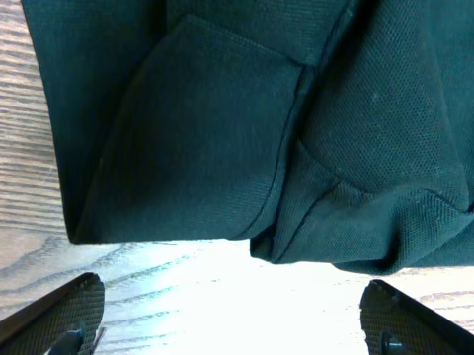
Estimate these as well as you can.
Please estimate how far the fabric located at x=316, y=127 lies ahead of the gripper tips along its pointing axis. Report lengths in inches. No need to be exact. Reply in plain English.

1 in ahead.

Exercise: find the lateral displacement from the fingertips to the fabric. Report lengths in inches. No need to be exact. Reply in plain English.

1 in right, more or less.

